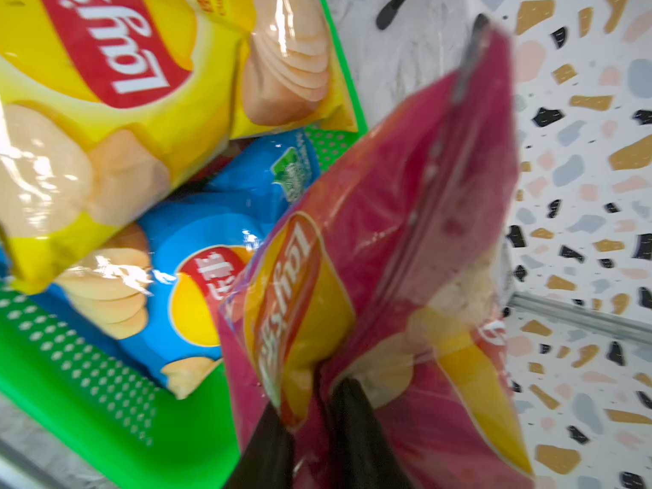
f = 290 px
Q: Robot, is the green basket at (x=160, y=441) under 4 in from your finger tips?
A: no
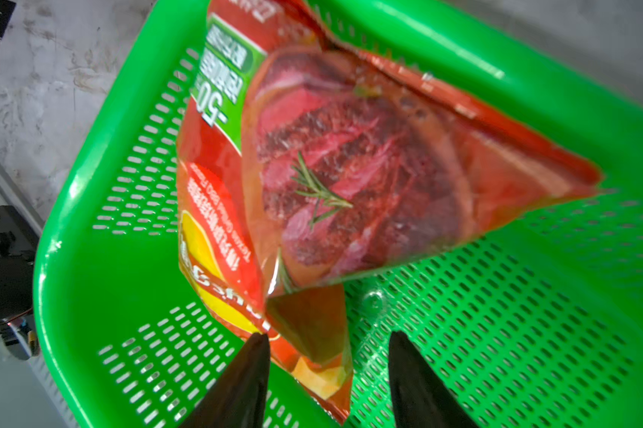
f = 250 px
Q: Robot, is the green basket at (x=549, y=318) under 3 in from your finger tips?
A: no
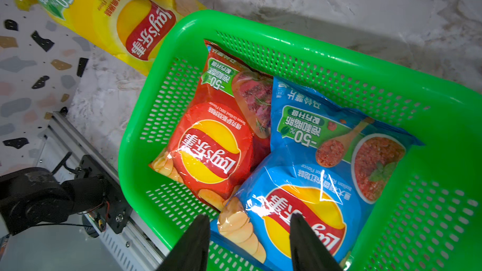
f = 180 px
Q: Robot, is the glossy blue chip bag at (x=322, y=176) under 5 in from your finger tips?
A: yes
